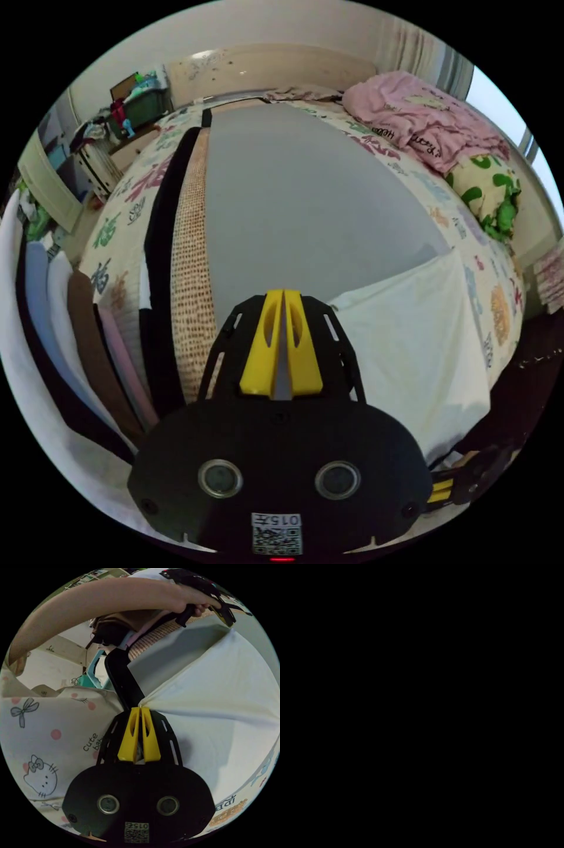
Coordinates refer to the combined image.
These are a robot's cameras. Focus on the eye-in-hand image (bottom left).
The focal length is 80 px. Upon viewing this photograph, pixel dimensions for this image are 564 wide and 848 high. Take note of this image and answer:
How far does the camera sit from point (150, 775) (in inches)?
1.72

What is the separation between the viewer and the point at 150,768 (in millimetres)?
48

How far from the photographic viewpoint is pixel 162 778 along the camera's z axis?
1.63 inches

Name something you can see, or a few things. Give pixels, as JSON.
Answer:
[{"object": "t-shirt", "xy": [233, 690]}]

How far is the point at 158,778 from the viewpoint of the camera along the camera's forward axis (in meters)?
0.04
